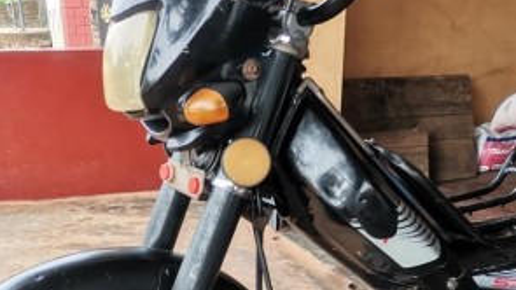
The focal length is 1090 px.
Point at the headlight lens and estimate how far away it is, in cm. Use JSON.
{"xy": [126, 60], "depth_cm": 130.1}
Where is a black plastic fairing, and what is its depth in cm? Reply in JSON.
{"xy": [184, 0], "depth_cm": 126.6}
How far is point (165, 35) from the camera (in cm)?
126.9
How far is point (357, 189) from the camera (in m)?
1.370
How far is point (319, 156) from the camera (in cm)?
136.4
